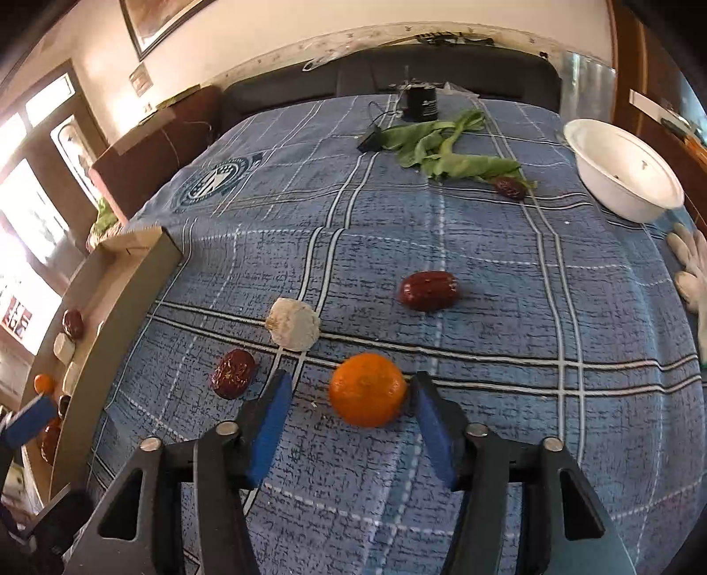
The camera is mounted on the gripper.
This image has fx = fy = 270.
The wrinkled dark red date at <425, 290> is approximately 2.2 centimetres in width.
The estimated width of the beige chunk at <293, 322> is 2.9 centimetres.
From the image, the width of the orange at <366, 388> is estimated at 3.2 centimetres.
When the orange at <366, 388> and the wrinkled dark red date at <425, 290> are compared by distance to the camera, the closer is the orange.
